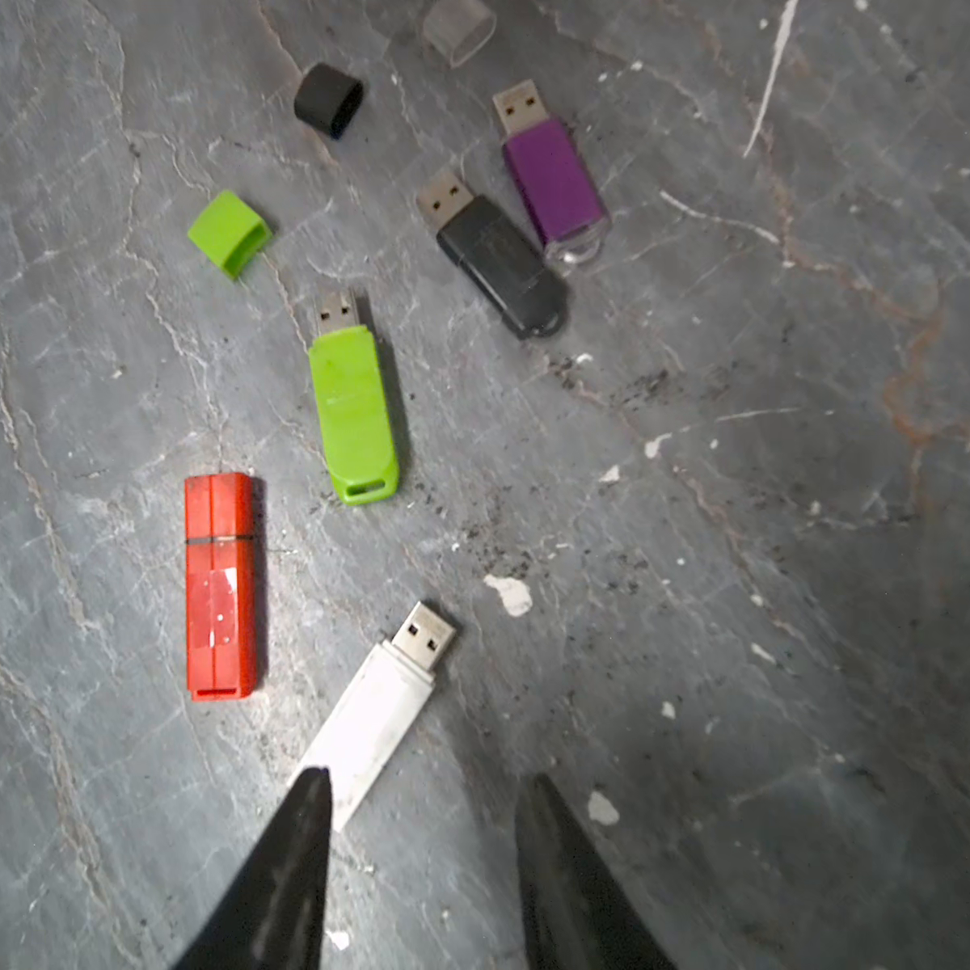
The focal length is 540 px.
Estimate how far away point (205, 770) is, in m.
0.146
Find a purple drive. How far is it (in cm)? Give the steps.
Position in the image: (547, 170)
Endpoints: (514, 87), (586, 260)
Span in the image = sqrt((586 - 514)**2 + (260 - 87)**2) = 187 px
True span ~ 5.2 cm
Distance = focal length * true span / span in the image = 540 * 5.2 / 187 = 15.0 cm
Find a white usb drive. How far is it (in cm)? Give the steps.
Position in the image: (385, 695)
Endpoints: (343, 694), (404, 733)
Span in the image = sqrt((404 - 343)**2 + (733 - 694)**2) = 72 px
True span ~ 1.8 cm
Distance = focal length * true span / span in the image = 540 * 1.8 / 72 = 13.5 cm
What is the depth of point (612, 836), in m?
0.133
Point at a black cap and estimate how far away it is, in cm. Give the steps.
Position in the image: (326, 103)
Endpoints: (301, 84), (353, 114)
Span in the image = sqrt((353 - 301)**2 + (114 - 84)**2) = 60 px
True span ~ 1.7 cm
Distance = focal length * true span / span in the image = 540 * 1.7 / 60 = 15.3 cm
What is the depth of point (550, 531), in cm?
14.4
